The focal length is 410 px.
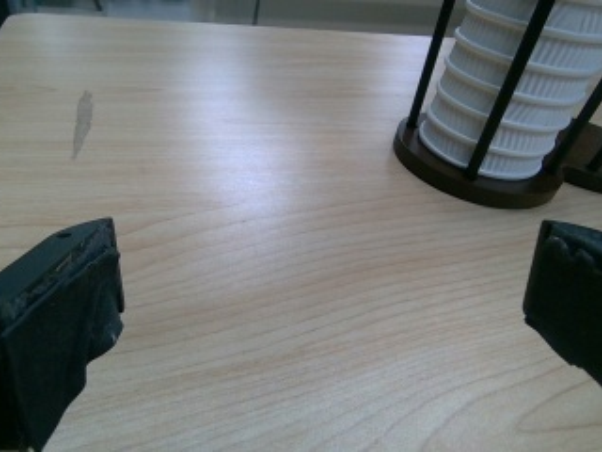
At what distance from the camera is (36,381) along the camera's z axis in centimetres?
6.1

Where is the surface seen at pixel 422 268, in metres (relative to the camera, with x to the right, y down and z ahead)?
(0.056, 0.019, 0.191)

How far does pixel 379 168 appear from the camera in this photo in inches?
10.16

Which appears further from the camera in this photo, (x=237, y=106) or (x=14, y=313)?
(x=237, y=106)

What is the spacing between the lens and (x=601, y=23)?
0.636 ft

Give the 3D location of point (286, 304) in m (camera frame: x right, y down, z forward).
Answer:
(-0.006, 0.031, 0.161)

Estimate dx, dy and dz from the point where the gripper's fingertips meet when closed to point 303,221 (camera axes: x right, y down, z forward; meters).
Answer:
(-0.003, -0.009, 0.090)

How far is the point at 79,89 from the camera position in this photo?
0.28 metres

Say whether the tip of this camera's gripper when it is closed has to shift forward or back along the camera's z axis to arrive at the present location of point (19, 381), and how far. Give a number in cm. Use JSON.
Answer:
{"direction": "back", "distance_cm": 5.6}

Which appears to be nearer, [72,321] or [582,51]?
[72,321]

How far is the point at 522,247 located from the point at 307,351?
0.450 ft

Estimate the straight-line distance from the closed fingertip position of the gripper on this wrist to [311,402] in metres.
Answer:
0.05

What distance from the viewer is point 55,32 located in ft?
1.16

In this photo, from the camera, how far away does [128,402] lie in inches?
4.73

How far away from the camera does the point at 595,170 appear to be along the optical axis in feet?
0.91

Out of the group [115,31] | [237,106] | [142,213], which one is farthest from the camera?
[115,31]

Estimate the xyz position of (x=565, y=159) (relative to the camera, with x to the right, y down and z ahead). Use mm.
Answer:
(164, -42, 261)

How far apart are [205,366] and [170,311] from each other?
0.03 m

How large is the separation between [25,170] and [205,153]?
93 millimetres

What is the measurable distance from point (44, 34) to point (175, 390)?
366 millimetres

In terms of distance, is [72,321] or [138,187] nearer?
[72,321]

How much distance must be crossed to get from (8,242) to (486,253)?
0.715ft

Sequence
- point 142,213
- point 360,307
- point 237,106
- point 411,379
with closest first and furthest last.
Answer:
1. point 411,379
2. point 360,307
3. point 142,213
4. point 237,106

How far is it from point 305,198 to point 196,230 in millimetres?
63

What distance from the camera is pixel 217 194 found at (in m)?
0.21

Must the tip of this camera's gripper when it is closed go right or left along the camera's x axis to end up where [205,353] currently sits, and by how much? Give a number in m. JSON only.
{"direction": "left", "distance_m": 0.037}

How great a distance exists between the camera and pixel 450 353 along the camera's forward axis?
156 mm
